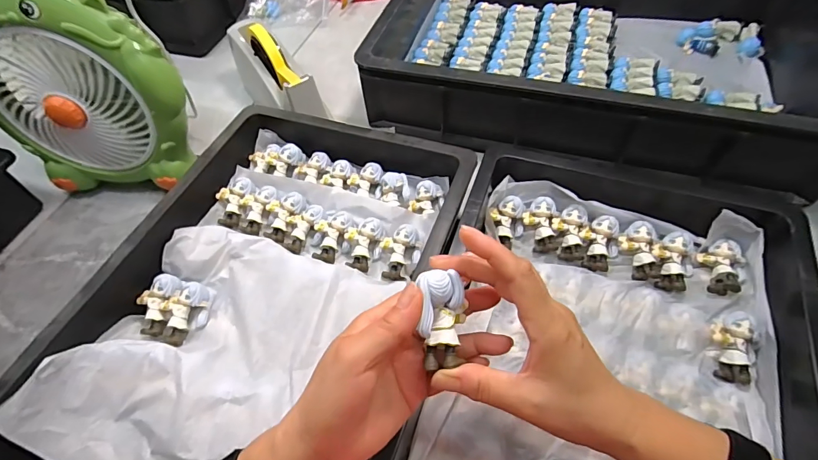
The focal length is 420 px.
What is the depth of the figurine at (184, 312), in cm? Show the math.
Edge pixels: (194, 281), (179, 345)
Physical size ≈ 6.9 cm
Size in the image = sqrt((194 - 179)^2 + (345 - 281)^2) = 66 px
Distance = focal length * physical size / size in the image = 420 * 6.9 / 66 = 43.9 cm
